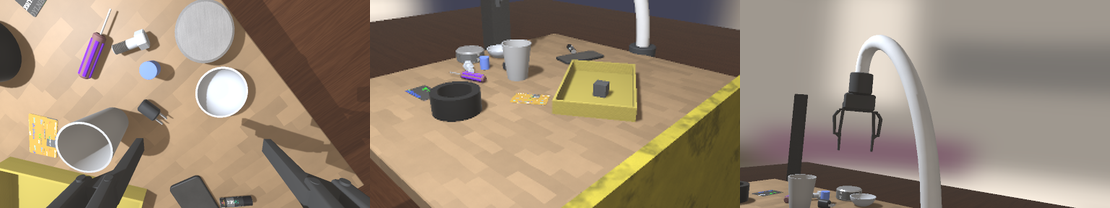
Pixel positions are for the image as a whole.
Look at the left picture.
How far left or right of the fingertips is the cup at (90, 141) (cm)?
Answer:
About 17.4 centimeters to the left, I think.
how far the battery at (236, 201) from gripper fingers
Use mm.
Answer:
Estimated at 282 millimeters.
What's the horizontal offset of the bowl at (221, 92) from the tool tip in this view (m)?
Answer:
0.044 meters to the right or so.
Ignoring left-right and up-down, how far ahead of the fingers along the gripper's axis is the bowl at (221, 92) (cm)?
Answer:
16.7 centimeters ahead.
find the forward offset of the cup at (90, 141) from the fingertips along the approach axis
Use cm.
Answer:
12.6 centimeters ahead.
